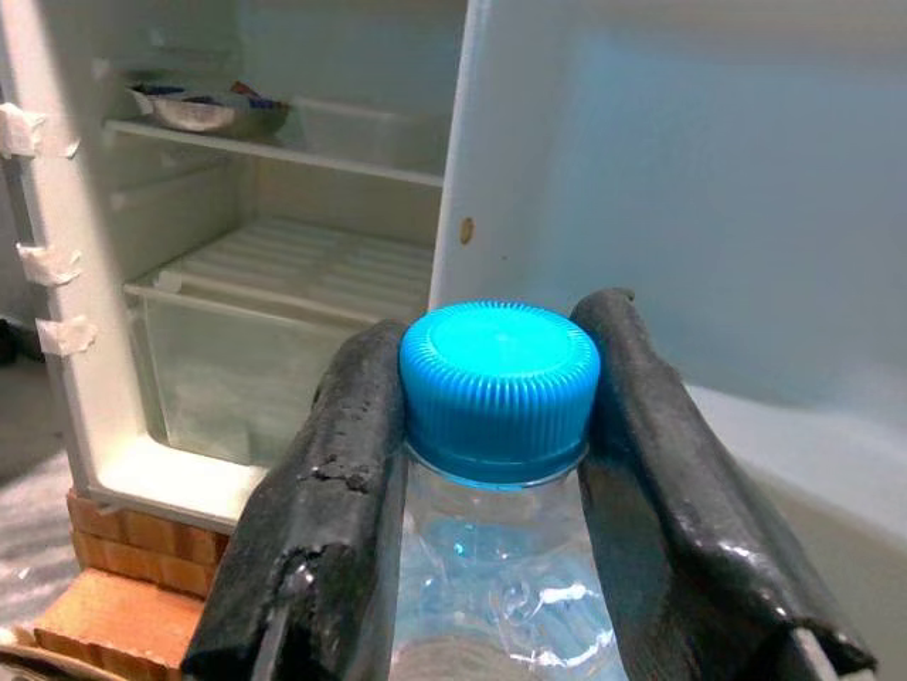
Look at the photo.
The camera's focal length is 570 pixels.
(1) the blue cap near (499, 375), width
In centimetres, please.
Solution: 2.6
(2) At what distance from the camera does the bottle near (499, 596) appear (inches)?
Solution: 4.2
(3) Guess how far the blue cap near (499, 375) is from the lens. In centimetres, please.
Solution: 7.3
